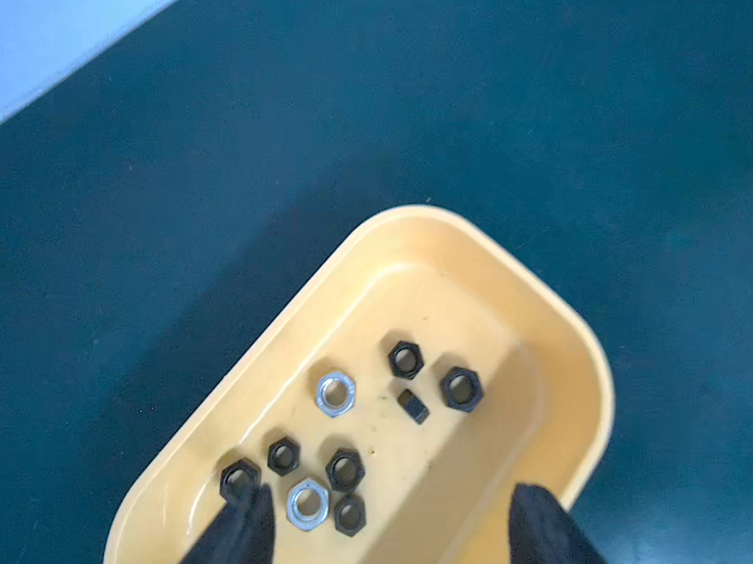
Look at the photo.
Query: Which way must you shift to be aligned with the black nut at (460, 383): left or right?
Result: The answer is right.
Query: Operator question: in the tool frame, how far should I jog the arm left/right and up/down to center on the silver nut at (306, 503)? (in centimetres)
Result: Move the gripper 4.9 centimetres left and 16.6 centimetres down.
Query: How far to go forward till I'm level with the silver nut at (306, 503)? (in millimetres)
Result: Around 123 millimetres to go.
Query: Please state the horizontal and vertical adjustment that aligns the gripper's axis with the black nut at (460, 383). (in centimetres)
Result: To line the gripper up with the black nut at (460, 383) in its own frame, it should move 4.2 centimetres right and 12.3 centimetres down.
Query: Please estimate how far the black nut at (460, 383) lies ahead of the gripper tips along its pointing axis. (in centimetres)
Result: Roughly 16.8 centimetres ahead of the tips.
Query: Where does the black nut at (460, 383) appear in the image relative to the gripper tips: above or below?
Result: The black nut at (460, 383) appears above the gripper tips in the image.
